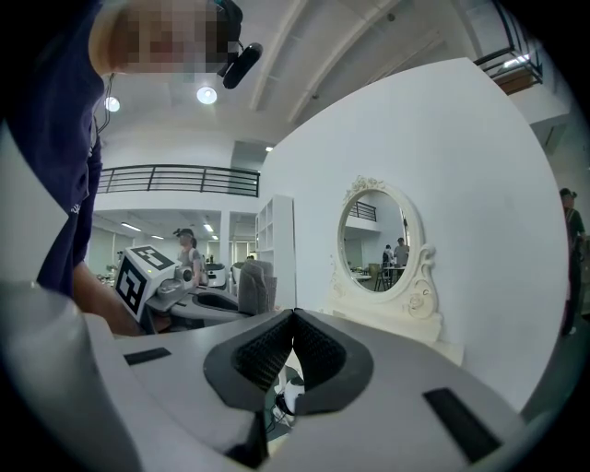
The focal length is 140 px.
> How far away from the viewer does the spot at pixel (350, 328) sit?
0.08 metres
> Say whether the spot at pixel (324, 159) is located less than 1.5 metres from the camera that shot this.
yes
> distance from camera to the spot at pixel (392, 253)?
0.59 metres
